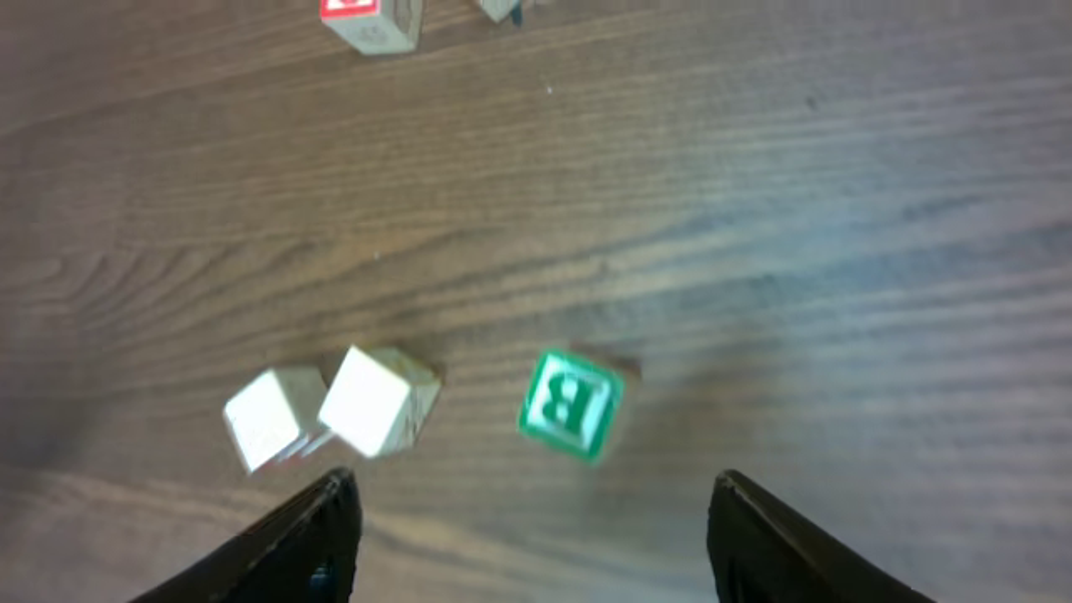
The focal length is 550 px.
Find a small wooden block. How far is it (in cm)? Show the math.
Location: (270, 412)
Edges: (264, 373), (293, 455)
Size in the image = √((293 - 264)² + (455 - 373)²) = 87 px
Physical size ≈ 3.5 cm
Distance = focal length × physical size / size in the image = 550 × 3.5 / 87 = 22.1 cm
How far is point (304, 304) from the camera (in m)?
0.253
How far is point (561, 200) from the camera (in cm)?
21.4
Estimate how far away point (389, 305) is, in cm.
23.7
